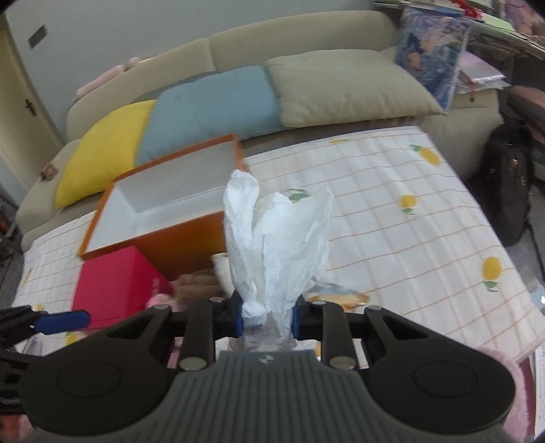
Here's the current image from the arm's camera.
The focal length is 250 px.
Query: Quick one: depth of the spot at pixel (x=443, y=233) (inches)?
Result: It's roughly 13.3 inches from the lens.
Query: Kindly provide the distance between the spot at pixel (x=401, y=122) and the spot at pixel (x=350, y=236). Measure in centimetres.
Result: 41.6 centimetres or so.
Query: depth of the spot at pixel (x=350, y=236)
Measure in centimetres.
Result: Roughly 37.8 centimetres.
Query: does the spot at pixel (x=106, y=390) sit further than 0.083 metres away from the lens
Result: no
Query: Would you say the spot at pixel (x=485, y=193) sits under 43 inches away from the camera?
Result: yes
